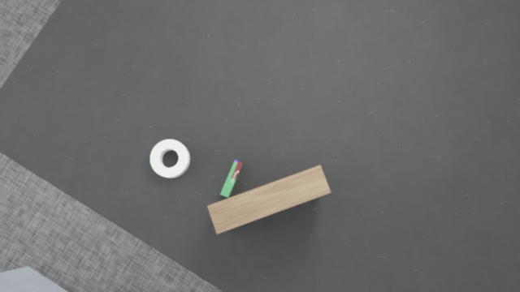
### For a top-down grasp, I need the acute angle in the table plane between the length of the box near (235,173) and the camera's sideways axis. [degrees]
67

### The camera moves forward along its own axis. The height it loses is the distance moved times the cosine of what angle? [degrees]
8

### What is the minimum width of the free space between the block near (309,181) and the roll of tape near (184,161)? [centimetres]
8

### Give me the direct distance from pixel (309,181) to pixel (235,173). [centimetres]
16

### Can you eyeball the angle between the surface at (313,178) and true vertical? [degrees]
90

